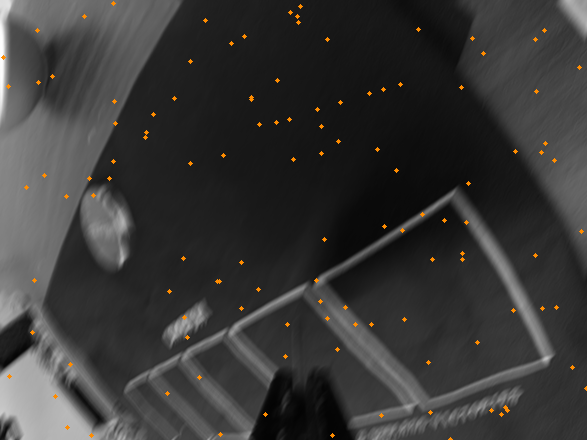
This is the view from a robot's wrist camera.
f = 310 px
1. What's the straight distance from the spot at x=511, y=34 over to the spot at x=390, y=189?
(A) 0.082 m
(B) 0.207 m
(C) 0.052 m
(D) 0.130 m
A
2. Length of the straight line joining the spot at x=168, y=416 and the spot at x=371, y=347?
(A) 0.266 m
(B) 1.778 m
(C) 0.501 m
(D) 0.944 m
A
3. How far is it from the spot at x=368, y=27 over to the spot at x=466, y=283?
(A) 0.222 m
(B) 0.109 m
B
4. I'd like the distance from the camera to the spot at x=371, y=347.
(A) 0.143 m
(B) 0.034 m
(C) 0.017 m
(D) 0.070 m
A
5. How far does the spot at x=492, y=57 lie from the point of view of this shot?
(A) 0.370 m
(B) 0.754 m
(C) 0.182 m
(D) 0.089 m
D
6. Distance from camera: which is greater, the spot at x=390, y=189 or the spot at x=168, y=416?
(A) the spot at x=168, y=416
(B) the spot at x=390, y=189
A
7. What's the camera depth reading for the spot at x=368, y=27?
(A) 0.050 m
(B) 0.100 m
B
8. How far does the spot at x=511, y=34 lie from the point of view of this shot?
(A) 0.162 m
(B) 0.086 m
B
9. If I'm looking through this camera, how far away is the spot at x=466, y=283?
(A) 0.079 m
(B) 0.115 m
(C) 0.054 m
B
